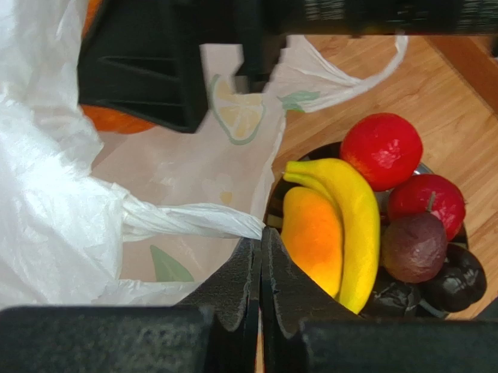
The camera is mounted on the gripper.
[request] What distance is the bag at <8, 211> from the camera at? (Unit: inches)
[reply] 6.1 in
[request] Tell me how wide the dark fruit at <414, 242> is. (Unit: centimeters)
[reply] 5.7 cm
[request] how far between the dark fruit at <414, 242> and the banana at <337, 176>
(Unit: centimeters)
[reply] 9.6 cm
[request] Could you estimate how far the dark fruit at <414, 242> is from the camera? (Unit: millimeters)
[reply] 330 mm
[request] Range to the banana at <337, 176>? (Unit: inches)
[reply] 15.0 in
